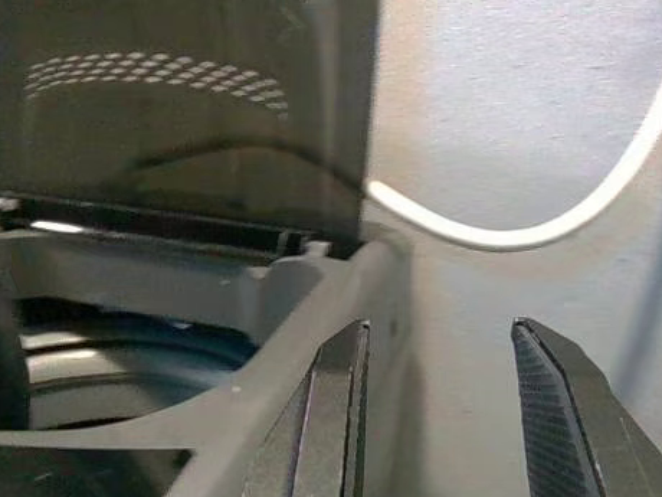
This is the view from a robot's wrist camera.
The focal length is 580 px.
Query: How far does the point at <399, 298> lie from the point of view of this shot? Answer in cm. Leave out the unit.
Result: 51.3
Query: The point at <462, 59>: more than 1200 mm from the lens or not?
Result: No.
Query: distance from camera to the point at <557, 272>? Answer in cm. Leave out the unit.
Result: 54.2
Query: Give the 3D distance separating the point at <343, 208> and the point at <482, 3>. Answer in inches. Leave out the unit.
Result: 8.6
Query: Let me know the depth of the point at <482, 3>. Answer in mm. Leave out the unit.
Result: 505
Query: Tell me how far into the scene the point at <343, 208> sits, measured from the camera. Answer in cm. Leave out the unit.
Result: 49.3
